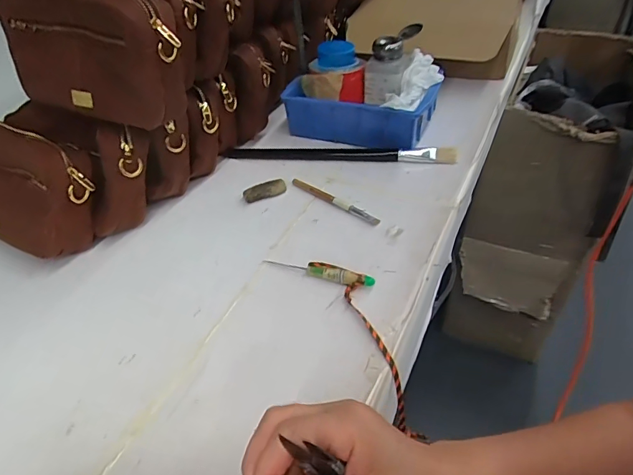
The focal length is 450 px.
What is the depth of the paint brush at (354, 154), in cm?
58.6
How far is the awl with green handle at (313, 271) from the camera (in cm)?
44.1
